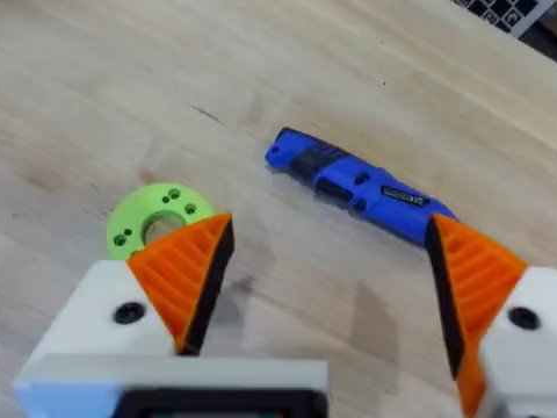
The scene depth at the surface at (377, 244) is 0.416 meters.
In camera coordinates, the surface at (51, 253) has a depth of 0.365 meters.
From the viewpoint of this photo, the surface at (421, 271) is 0.415 meters away.
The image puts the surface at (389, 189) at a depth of 0.372 meters.
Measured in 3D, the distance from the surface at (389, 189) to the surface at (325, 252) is 0.086 meters.
